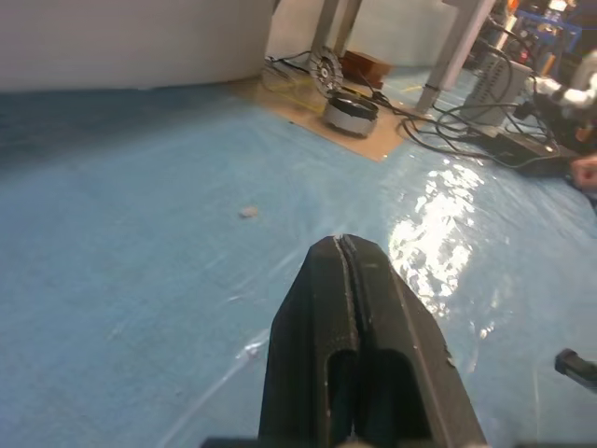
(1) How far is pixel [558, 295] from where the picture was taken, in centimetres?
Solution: It's about 36.3 centimetres away.
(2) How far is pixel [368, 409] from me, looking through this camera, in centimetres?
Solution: About 6.5 centimetres from the camera.
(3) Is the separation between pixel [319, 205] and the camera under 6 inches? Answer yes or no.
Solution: no
